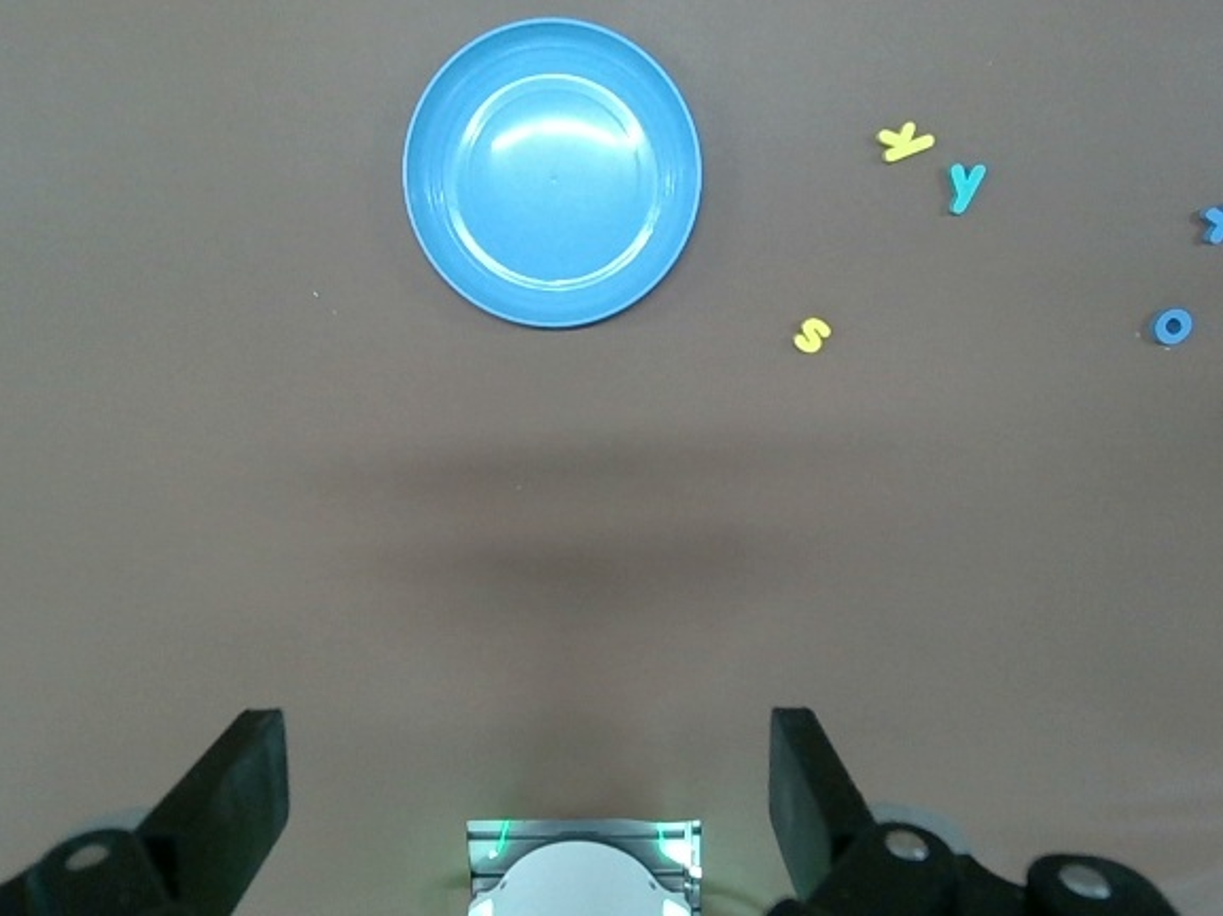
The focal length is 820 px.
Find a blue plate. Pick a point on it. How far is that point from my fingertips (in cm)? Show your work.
Where the fingertips would meet: at (531, 727), depth ≈ 16.4 cm
Blue plate: at (550, 157), depth ≈ 55.5 cm
Ahead = object depth − fingertip depth = 55.5 − 16.4 = 39.1 cm
Right of the fingertips ≈ -1.2 cm
Down from the fingertips ≈ -23.7 cm
Straight-line distance = √(ahead² + right² + down²) = √(39.1² + (-1.2)² + (-23.7)²) = 45.7 cm
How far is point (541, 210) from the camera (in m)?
0.562
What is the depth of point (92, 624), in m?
0.648
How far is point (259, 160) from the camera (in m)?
0.565
